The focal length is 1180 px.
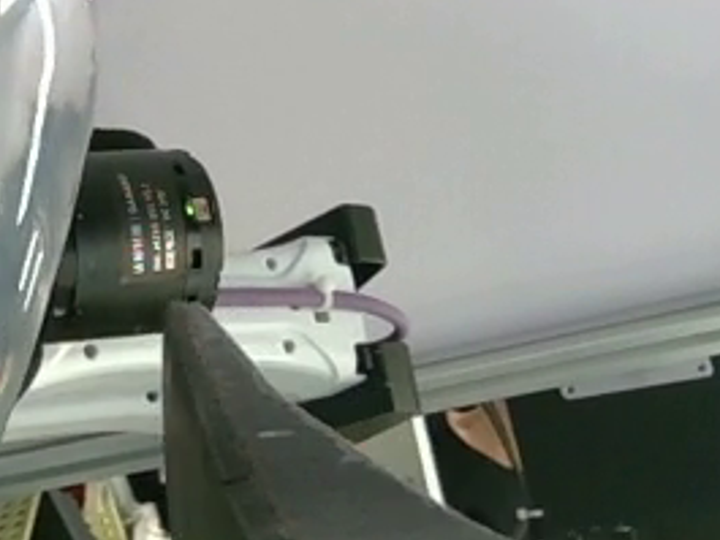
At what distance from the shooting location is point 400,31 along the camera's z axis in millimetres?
749

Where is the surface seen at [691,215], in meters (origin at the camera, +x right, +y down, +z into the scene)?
(0.204, -0.037, 0.825)

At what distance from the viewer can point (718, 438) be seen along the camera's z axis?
1036mm

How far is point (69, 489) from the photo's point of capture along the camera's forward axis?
1018mm

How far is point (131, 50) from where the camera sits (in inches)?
28.89

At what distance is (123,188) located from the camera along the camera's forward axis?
33.3cm

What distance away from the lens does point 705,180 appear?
813mm

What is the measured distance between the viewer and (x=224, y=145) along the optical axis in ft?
2.524

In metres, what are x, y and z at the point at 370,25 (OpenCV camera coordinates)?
(0.004, -0.152, 0.744)

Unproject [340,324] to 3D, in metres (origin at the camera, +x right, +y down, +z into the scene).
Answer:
(-0.011, 0.022, 0.498)

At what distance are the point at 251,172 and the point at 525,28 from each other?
192mm

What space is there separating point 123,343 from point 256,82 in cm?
36.7

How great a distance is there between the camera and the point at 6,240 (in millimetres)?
142

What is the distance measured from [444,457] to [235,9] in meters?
0.457

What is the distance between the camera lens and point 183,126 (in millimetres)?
762
